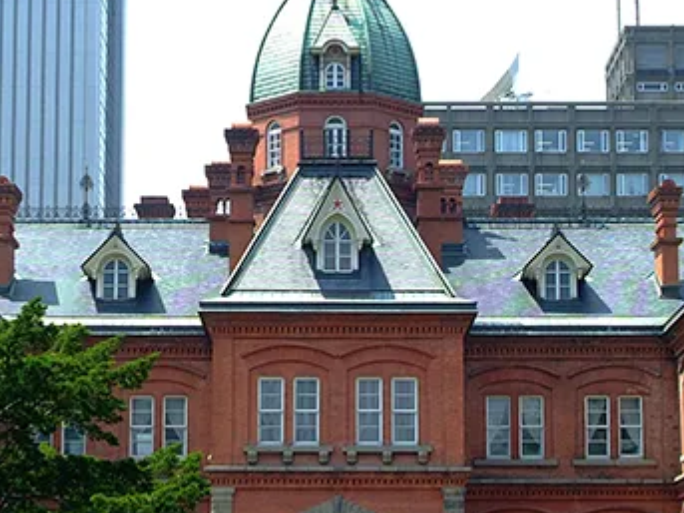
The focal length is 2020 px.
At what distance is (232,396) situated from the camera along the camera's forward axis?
55.9m

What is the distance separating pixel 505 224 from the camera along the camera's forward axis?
6636cm

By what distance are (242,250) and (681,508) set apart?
15.4m

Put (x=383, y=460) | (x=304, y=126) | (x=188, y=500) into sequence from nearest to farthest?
(x=188, y=500), (x=383, y=460), (x=304, y=126)

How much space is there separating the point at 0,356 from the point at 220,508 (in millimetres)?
17602

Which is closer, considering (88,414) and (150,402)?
(88,414)

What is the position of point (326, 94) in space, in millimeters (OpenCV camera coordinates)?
(-536, -5422, 68184)

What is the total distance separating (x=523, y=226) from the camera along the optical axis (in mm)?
65984

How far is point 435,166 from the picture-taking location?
65042mm

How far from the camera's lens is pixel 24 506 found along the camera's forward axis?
3945cm

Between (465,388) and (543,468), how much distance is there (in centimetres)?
331

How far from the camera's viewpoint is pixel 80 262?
63439mm

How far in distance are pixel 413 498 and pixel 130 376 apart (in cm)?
1655

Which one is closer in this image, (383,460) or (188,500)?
(188,500)

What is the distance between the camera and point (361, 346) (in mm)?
56138

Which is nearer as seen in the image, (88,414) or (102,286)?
(88,414)

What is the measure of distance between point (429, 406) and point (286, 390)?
401cm

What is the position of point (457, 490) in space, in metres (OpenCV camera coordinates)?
(3.17, 6.40, 55.40)

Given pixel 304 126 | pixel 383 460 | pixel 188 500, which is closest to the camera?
pixel 188 500

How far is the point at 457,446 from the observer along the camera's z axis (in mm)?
55650

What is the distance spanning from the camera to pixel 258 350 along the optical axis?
5617cm

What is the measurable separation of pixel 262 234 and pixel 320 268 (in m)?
2.40

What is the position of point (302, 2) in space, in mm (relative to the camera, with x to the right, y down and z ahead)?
(-1384, -8783, 70532)
